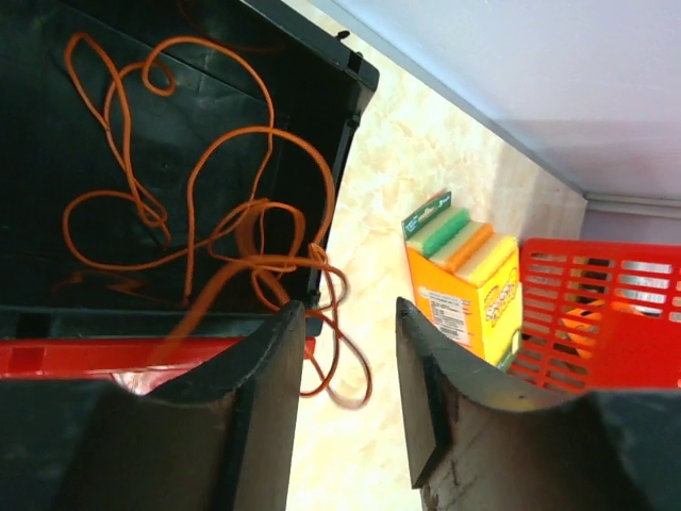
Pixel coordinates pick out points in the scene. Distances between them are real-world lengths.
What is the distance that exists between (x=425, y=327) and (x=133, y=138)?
15.4 cm

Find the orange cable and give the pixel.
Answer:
(258, 259)

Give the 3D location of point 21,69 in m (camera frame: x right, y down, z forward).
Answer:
(-0.121, -0.069, 0.153)

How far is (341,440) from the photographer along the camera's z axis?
340 millimetres

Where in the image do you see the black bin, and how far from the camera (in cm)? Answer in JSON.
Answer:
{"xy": [343, 149], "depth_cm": 22.1}

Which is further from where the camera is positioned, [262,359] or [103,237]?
[103,237]

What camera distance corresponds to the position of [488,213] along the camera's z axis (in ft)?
1.484

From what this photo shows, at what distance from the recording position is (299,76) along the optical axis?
18.1 cm

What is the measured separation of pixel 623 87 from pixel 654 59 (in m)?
0.049

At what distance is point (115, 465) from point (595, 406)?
41 mm

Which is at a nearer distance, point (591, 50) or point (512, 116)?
point (591, 50)

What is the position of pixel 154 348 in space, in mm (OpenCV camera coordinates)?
(-61, 30, 132)

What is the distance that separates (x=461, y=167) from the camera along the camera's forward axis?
15.52 inches

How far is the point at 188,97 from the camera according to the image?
0.650 ft

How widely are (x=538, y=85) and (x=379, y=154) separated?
15.6cm

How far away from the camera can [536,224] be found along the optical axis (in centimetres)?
56.0

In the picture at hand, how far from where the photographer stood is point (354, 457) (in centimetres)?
36.0

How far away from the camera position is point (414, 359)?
0.317 feet

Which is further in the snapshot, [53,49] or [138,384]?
[138,384]
